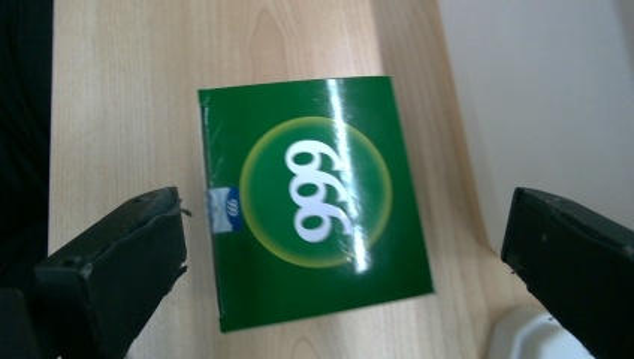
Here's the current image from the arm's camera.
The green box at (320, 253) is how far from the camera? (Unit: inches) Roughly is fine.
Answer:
4in
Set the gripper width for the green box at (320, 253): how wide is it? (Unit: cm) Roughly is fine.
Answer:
7cm
